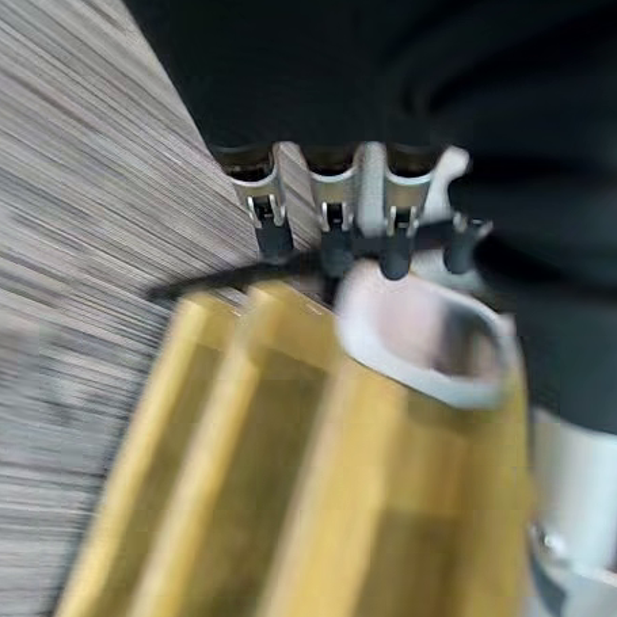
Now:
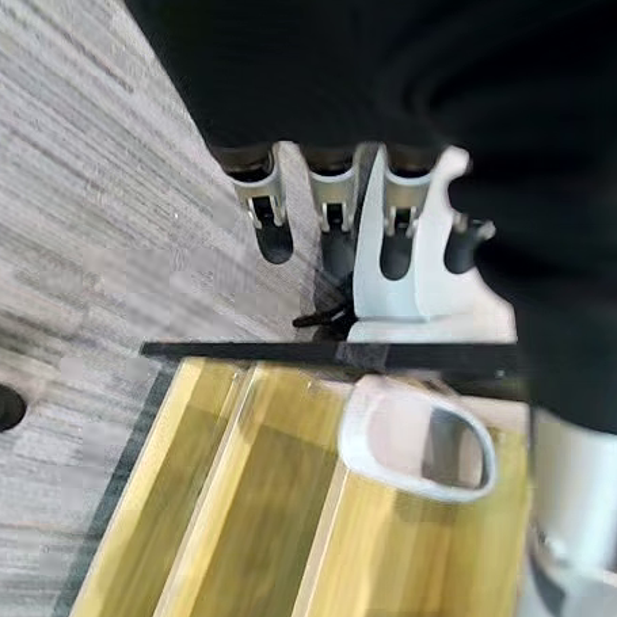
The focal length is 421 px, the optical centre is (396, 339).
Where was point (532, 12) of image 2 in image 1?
on the gripper
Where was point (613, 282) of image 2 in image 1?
on the gripper
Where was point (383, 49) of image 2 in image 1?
on the gripper
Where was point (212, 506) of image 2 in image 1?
[219, 425]
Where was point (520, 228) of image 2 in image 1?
on the gripper
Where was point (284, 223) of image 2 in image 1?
on the gripper
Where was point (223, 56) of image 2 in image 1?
on the gripper
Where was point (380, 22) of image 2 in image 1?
on the gripper
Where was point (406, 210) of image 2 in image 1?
on the gripper
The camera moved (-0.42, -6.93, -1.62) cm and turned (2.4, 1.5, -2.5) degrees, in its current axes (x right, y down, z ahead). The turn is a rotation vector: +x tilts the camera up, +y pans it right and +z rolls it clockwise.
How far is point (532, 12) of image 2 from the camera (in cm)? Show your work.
Match in image 1: it moves with the camera, so can't triangulate
Depth ≈ 4.4 cm
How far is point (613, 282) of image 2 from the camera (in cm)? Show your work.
Match in image 1: it moves with the camera, so can't triangulate
Depth ≈ 5.0 cm
